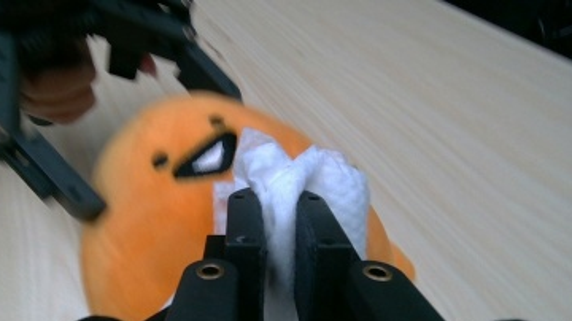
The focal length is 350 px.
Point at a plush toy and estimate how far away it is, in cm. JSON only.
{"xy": [167, 161], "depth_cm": 11.4}
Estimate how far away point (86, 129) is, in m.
0.286
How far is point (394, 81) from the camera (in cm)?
33.9
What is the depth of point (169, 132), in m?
0.123
